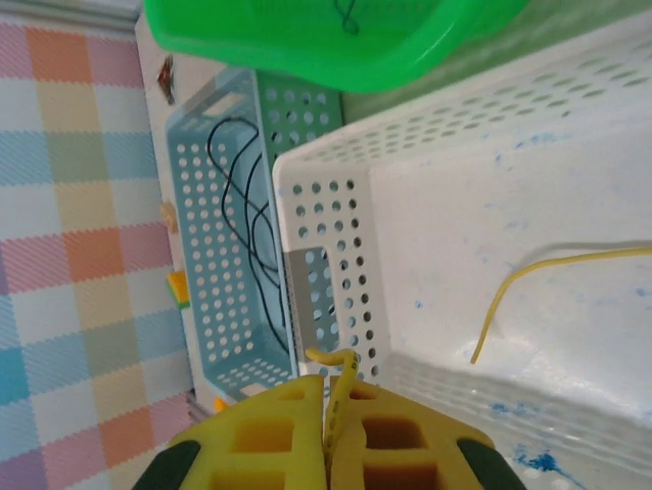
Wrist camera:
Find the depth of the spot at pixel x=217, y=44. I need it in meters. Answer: Approximately 0.279 m.
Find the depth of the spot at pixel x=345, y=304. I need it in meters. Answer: Approximately 0.309 m.
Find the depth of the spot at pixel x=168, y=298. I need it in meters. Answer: Approximately 0.796 m.
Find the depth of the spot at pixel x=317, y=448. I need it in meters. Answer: Approximately 0.061 m.
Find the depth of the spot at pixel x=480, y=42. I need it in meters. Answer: Approximately 0.234 m.
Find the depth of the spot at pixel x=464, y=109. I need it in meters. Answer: Approximately 0.184 m.
